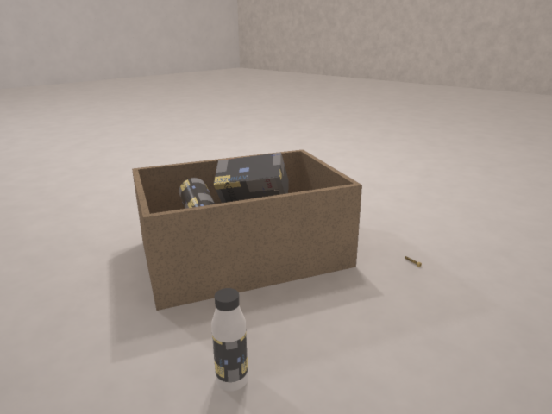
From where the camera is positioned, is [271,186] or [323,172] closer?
[271,186]

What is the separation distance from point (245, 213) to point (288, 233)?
92mm

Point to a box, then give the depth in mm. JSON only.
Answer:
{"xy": [251, 178], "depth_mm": 772}

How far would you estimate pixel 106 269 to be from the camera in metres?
0.833

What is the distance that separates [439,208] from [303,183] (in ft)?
1.232

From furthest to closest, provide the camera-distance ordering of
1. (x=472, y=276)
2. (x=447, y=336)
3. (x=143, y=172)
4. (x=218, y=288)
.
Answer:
(x=143, y=172) → (x=472, y=276) → (x=218, y=288) → (x=447, y=336)

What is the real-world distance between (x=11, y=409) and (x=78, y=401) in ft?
0.261

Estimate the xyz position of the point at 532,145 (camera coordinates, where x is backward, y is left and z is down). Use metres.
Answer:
(-1.655, -0.994, -0.239)

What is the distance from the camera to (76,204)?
1139 mm

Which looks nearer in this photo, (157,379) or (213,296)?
(157,379)

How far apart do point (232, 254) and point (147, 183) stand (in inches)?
10.97

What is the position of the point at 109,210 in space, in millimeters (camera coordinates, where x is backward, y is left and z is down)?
(-1100, 429, 10)

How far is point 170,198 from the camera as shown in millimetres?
909

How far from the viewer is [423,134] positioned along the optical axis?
1827 mm

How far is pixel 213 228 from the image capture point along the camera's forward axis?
692mm

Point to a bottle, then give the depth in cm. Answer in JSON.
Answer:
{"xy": [229, 341], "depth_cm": 52.1}

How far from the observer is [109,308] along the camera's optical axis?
718 millimetres

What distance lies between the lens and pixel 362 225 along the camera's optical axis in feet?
3.299

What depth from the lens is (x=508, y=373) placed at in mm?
575
